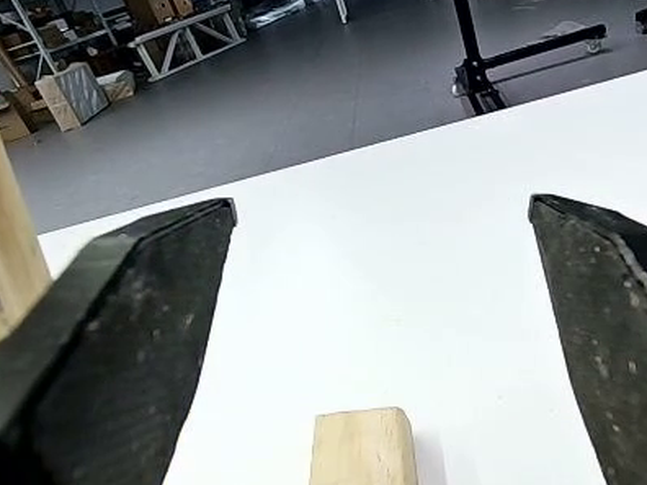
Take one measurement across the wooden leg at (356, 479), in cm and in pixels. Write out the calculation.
Actual span ~ 3.7 cm
Edge pixels: (311, 479), (415, 479)
Span in the image = 415 - 311 = 104 px
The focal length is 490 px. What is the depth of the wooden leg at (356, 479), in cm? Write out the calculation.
Distance from the camera = focal length * actual span / span in the image = 490 * 3.7 / 104 = 17.4 cm
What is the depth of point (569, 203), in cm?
9.1
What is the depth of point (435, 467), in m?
0.187
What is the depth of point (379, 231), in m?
0.347
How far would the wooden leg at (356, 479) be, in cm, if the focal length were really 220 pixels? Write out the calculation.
Distance from the camera = focal length * actual span / span in the image = 220 * 3.7 / 104 = 7.8 cm
